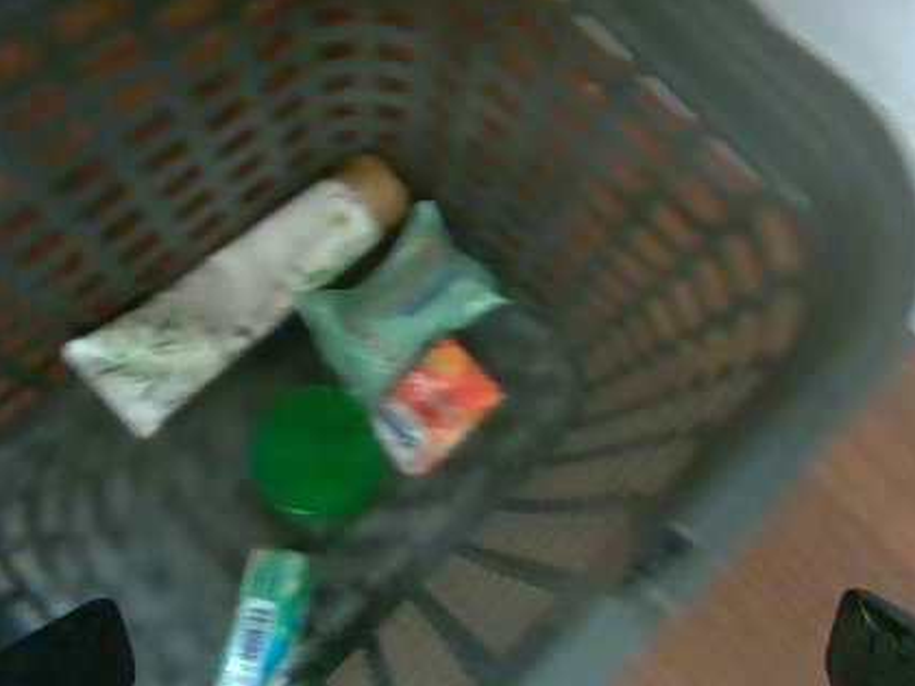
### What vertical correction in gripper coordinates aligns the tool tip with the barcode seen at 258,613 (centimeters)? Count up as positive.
-18.9

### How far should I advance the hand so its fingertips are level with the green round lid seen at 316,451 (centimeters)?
23.0

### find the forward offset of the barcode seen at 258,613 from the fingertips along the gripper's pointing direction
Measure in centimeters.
19.8

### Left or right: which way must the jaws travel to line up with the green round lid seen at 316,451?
left

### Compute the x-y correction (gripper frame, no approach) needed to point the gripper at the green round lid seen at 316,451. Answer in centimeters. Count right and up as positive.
(-8.3, -11.3)

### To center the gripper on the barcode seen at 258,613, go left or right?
left

